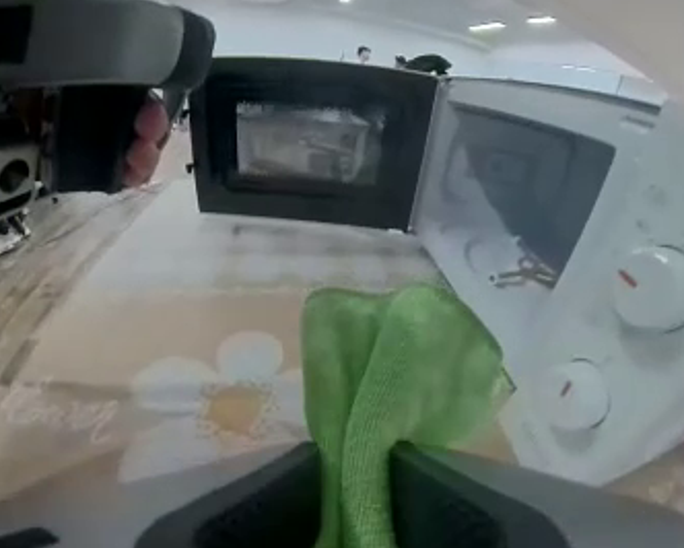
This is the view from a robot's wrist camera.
**Question:** At what distance from the camera does point (608, 126) appear? Tell me briefly.
**Answer:** That's 15 centimeters.

**Question:** At what distance from the camera does point (625, 408) appear? Tell me briefly.
**Answer:** That's 11 centimeters.

**Question:** At what distance from the camera does point (237, 229) appear? Tell me briefly.
**Answer:** That's 48 centimeters.

**Question:** At what distance from the camera does point (223, 378) appear? Tell me briefly.
**Answer:** That's 25 centimeters.

**Question:** At what distance from the camera does point (575, 143) appear? Tell me briefly.
**Answer:** That's 20 centimeters.

**Question:** At what distance from the camera does point (544, 50) appear? Tell me briefly.
**Answer:** That's 364 centimeters.

**Question:** Give me the range from the camera to point (423, 44). Tell me briefly.
**Answer:** I'd estimate 391 centimeters.

**Question:** Distance from point (544, 50) to point (223, 378)? Tell me briefly.
**Answer:** Close to 578 centimeters.

